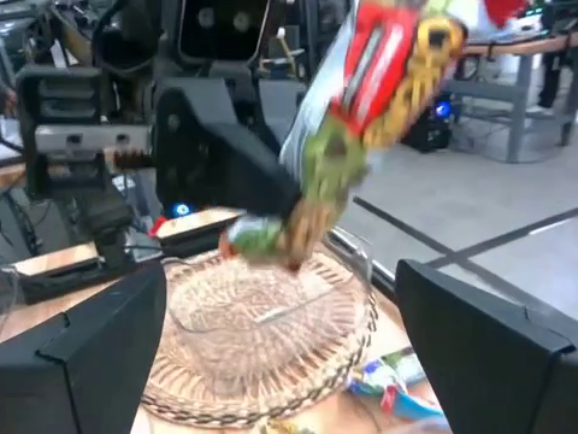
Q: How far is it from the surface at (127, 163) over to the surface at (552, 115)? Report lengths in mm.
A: approx. 4058 mm
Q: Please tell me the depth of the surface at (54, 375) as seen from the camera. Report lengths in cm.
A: approx. 5.2 cm
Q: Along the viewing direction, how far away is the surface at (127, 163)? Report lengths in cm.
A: approx. 17.8 cm
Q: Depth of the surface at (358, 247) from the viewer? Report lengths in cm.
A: approx. 68.0 cm
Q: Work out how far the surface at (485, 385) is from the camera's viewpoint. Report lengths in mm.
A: approx. 77 mm
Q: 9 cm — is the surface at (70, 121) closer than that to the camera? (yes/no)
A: no
